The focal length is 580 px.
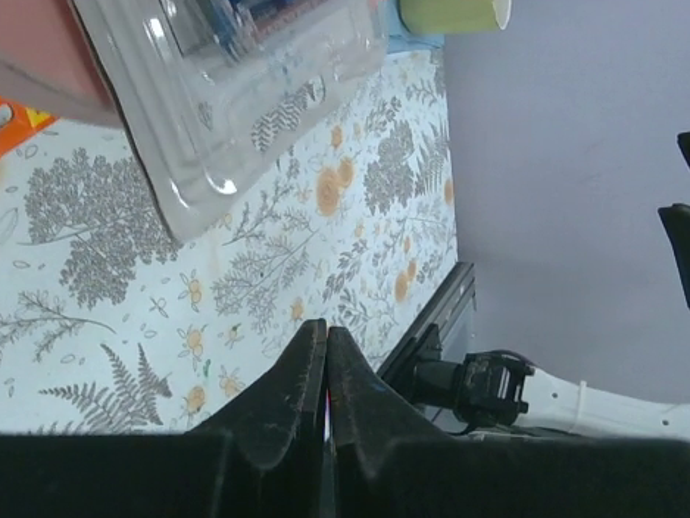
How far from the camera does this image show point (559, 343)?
978 millimetres

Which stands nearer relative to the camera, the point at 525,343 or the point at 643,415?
the point at 643,415

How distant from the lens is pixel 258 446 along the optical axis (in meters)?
0.072

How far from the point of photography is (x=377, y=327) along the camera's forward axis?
67.4 cm

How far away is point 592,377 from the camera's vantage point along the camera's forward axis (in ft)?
3.198

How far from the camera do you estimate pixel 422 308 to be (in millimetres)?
809

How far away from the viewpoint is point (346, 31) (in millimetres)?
160

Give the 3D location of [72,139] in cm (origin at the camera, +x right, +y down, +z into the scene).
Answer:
(-14.6, -6.4, 30.5)

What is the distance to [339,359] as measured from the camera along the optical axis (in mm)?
113

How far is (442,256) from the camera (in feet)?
2.838

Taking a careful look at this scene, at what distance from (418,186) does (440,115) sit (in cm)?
12.5

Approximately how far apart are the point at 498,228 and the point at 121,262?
0.709m

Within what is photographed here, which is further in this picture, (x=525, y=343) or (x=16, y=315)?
(x=525, y=343)

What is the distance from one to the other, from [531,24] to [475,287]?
429 mm

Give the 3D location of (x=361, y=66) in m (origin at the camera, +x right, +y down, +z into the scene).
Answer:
(0.005, -0.056, 0.169)

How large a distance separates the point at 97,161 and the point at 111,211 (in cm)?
2.9

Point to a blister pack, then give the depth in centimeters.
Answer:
(225, 38), 11.4 centimeters

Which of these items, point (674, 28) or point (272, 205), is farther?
point (674, 28)
